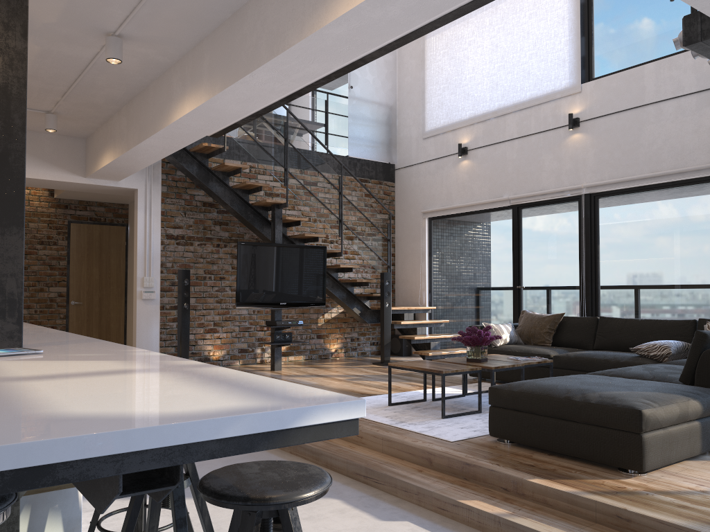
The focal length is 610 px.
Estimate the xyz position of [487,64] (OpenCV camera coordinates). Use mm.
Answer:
(1739, -2777, 8096)

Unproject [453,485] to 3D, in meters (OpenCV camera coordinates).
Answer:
(0.52, 1.11, 3.26)

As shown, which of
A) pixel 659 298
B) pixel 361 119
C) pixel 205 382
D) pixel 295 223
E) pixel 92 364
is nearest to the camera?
pixel 205 382

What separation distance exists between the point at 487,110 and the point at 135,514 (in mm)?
7166

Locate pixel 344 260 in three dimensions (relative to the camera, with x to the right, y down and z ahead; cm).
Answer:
(-16, -21, 897)

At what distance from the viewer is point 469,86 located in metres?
8.33

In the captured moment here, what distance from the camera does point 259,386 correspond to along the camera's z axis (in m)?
1.36

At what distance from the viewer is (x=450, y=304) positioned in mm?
8660

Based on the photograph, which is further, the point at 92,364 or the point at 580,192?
the point at 580,192

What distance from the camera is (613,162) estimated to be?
6.63 meters

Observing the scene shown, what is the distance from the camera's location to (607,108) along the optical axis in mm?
6703

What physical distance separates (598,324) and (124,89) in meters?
5.02

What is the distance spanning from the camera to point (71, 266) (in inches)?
331

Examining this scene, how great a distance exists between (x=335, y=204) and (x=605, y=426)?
5.08 metres

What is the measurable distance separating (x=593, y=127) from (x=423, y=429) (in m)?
4.41

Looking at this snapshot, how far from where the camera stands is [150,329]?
728 cm

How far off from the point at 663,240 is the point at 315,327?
4526 millimetres

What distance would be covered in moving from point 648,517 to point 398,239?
282 inches

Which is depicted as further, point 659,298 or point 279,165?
point 279,165

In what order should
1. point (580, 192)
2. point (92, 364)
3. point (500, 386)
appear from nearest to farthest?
point (92, 364) < point (500, 386) < point (580, 192)

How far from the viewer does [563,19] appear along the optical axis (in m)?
7.17

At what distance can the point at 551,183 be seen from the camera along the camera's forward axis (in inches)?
286

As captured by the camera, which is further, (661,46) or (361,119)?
(361,119)
